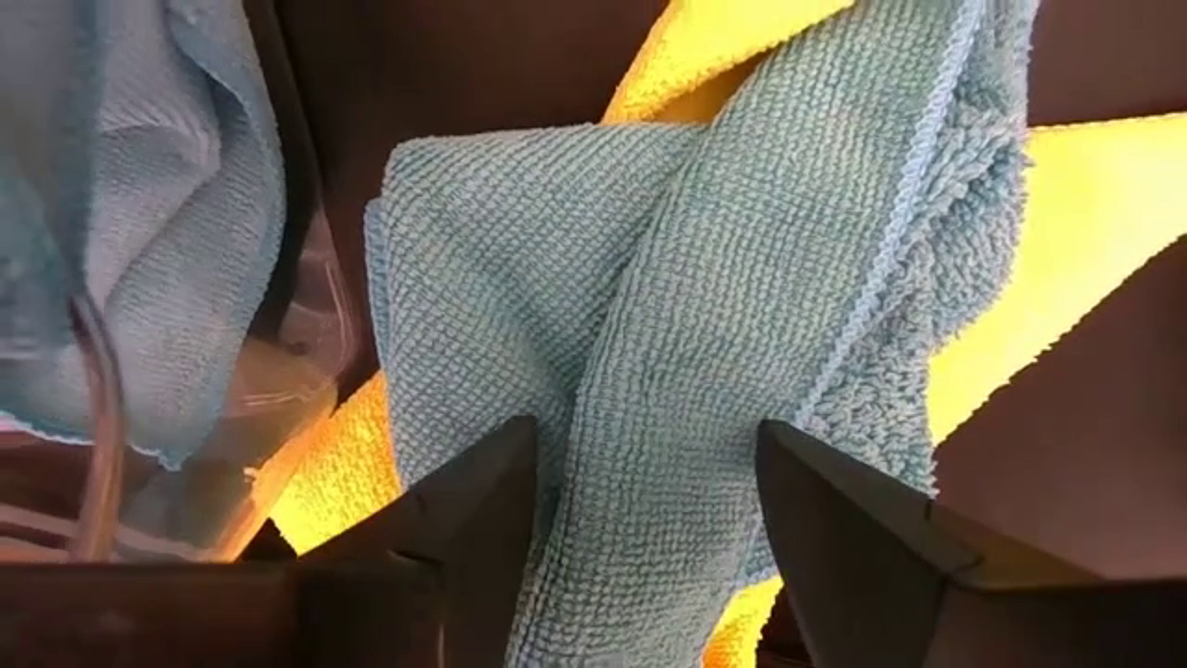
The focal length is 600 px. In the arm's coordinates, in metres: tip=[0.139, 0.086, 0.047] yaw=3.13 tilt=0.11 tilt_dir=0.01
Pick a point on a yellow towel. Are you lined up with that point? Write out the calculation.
Yellow towel: at (1106, 177)
Spot straight below the gripper: (654, 441)
Gap right in the image ≈ 0.093 m
Gap up in the image ≈ 0.043 m
Image right, in the arm's axes = (cos(yaw), sin(yaw)) = (cos(3.13), sin(3.13)) = (-1.000, 0.012)
Image up, in the arm's axes = (-sin(yaw), cos(yaw)) = (-0.012, -1.000)
Move = gap right × image right + gap up × image up = 0.093 × (-1.000, 0.012) + 0.043 × (-0.012, -1.000) = (-0.094, -0.042) m
Target = tip + move = (0.139, 0.086) + (-0.094, -0.042) = (0.045, 0.044) m
Distance to move = √((-0.094)² + (-0.042)²) = 0.103 m
Lined up (within 0.02 m)? 0.103 ≥ 0.02, so no
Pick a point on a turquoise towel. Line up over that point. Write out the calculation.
Turquoise towel: at (657, 284)
Spot straight below the gripper: (654, 441)
Gap right in the image ≈ 0.000 m
Gap up in the image ≈ 0.028 m
Image right, in the arm's axes = (cos(yaw), sin(yaw)) = (cos(3.13), sin(3.13)) = (-1.000, 0.012)
Image up, in the arm's axes = (-sin(yaw), cos(yaw)) = (-0.012, -1.000)
Move = gap right × image right + gap up × image up = 0.000 × (-1.000, 0.012) + 0.028 × (-0.012, -1.000) = (0.000, -0.028) m
Target = tip + move = (0.139, 0.086) + (0.000, -0.028) = (0.139, 0.058) m
Distance to move = √(0.000² + (-0.028)²) = 0.028 m
Already lined up (within 0.02 m)? 0.028 ≥ 0.02, so no
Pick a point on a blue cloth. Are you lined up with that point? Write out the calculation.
Blue cloth: at (167, 216)
Spot straight below the gripper: (654, 441)
Gap right in the image ≈ -0.105 m
Gap up in the image ≈ 0.036 m
Image right, in the arm's axes = (cos(yaw), sin(yaw)) = (cos(3.13), sin(3.13)) = (-1.000, 0.012)
Image up, in the arm's axes = (-sin(yaw), cos(yaw)) = (-0.012, -1.000)
Move = gap right × image right + gap up × image up = -0.105 × (-1.000, 0.012) + 0.036 × (-0.012, -1.000) = (0.105, -0.037) m
Target = tip + move = (0.139, 0.086) + (0.105, -0.037) = (0.244, 0.049) m
Distance to move = √(0.105² + (-0.037)²) = 0.111 m
Lined up (within 0.02 m)? 0.111 ≥ 0.02, so no
